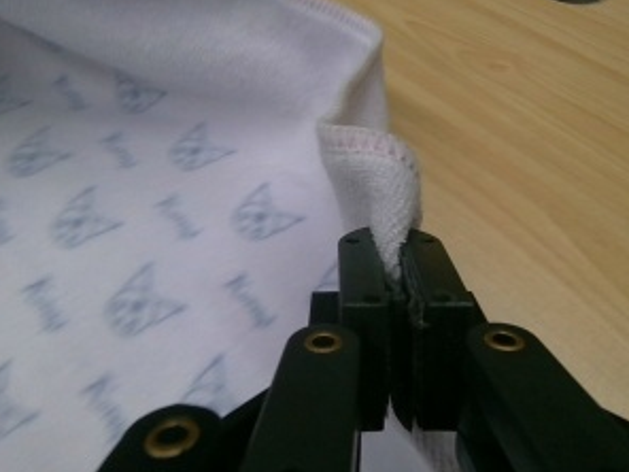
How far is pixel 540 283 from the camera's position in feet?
0.576

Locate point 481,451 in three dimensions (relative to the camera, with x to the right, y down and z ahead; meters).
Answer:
(0.025, 0.033, 0.068)

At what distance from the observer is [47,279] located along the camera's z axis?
198 mm

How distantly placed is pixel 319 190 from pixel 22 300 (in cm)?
12.9

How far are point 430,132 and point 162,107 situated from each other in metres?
0.130

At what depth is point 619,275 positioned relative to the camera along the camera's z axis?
6.84 inches

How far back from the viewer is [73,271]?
0.198 meters

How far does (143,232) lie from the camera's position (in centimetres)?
20.4

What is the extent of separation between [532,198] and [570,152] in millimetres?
35

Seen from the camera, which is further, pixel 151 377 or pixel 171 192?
pixel 171 192

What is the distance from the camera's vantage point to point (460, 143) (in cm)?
21.6

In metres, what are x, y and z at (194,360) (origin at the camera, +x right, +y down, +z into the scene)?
(-0.044, 0.046, 0.174)

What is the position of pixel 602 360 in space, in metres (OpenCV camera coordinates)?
(0.104, 0.045, 0.159)

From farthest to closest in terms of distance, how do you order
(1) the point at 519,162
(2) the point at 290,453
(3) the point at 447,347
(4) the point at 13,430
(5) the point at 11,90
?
(5) the point at 11,90 > (1) the point at 519,162 > (4) the point at 13,430 > (3) the point at 447,347 > (2) the point at 290,453

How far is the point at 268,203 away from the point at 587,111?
0.533 feet

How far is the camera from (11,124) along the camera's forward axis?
0.243m

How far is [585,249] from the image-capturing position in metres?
0.181

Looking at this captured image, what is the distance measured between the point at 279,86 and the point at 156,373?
128mm

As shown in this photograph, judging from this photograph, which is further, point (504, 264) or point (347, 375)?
point (504, 264)

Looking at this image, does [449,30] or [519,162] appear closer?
[519,162]

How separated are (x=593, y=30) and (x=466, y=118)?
10.3 centimetres

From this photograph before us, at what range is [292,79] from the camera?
0.663 feet

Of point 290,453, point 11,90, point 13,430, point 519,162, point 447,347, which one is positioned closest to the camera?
point 290,453
